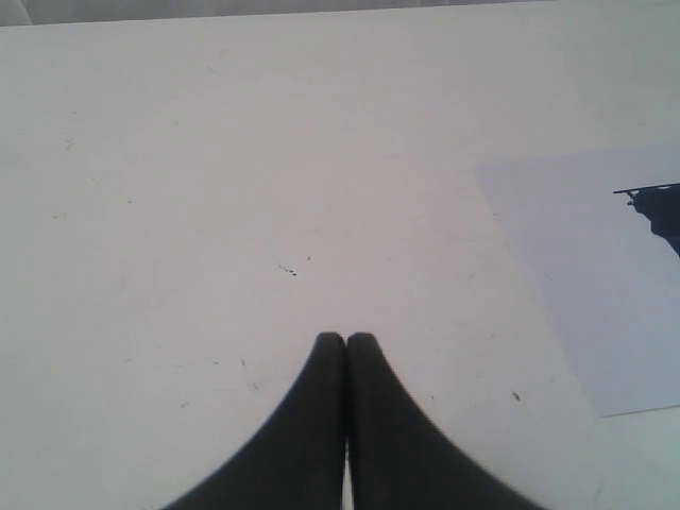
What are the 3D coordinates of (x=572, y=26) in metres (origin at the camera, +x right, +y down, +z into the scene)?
(0.268, -0.235, 0.605)

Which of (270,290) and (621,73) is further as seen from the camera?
(621,73)

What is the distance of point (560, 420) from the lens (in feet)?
0.752

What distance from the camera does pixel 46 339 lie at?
277 mm

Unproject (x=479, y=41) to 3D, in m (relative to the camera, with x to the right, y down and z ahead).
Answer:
(0.156, -0.209, 0.580)

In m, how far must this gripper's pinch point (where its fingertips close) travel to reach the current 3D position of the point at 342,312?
0.162

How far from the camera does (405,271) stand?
305 mm

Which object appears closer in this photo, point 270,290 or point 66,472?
point 66,472

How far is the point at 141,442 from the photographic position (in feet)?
0.743

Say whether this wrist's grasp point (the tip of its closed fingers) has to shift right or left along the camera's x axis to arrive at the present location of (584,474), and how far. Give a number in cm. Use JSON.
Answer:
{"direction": "right", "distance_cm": 9.6}

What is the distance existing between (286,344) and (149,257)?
0.116 metres

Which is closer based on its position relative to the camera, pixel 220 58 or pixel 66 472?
pixel 66 472

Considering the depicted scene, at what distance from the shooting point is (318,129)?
0.441 metres

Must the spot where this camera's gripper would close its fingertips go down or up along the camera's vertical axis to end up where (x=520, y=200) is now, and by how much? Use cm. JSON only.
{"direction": "up", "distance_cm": 5.3}

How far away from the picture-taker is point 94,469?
0.218 meters

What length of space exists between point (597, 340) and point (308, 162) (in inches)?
9.17

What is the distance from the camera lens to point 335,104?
476 millimetres

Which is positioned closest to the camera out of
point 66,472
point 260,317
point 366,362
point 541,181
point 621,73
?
point 366,362

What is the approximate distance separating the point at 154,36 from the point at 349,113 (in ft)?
1.016

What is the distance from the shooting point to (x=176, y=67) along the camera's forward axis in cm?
55.4

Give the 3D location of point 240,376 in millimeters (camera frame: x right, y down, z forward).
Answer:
(-47, 70, 251)

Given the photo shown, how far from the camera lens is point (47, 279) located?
314 mm

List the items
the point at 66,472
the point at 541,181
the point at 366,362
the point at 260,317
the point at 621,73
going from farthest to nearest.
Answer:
the point at 621,73 > the point at 541,181 > the point at 260,317 > the point at 66,472 > the point at 366,362

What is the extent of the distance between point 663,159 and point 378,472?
408 millimetres

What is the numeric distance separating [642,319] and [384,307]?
13.3cm

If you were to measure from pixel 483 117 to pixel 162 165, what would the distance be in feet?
0.880

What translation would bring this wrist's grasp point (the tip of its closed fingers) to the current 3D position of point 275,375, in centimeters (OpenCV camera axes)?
(-3.1, 3.7, 13.1)
